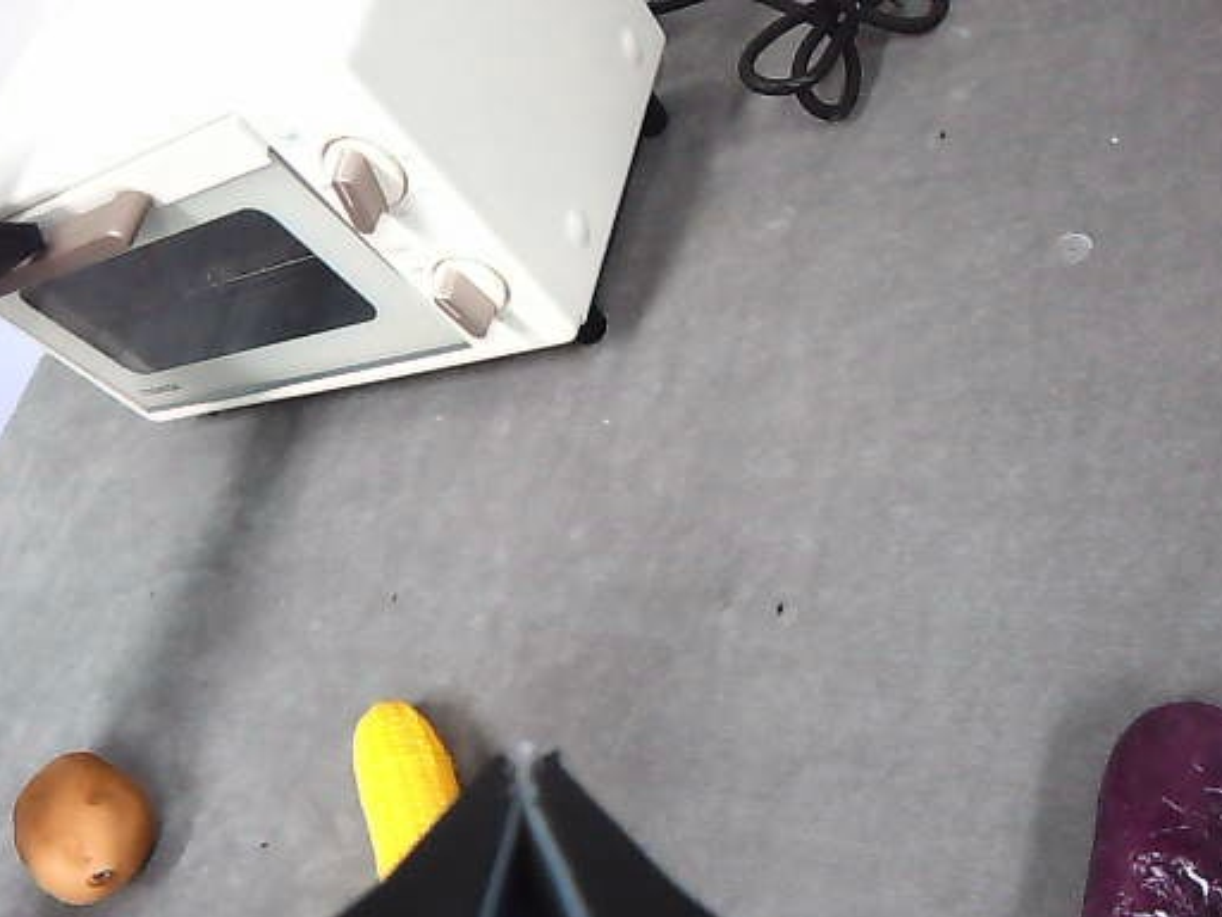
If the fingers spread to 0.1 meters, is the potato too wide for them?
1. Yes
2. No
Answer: 2. No
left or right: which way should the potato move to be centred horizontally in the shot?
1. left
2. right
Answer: 2. right
